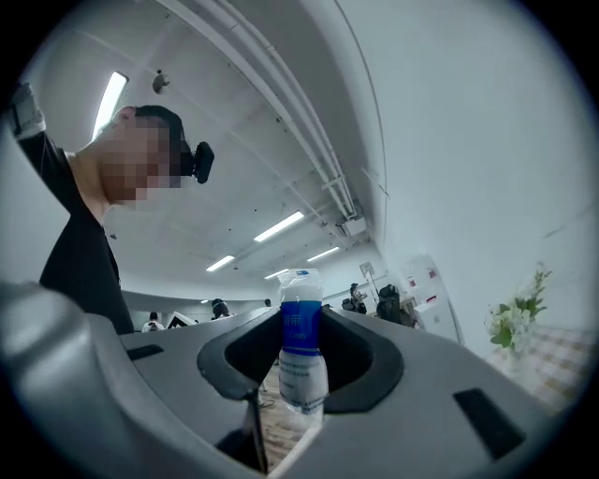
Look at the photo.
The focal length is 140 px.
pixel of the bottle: (301, 361)
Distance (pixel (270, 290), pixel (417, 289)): 6.04 m
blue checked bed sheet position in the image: Not in this picture
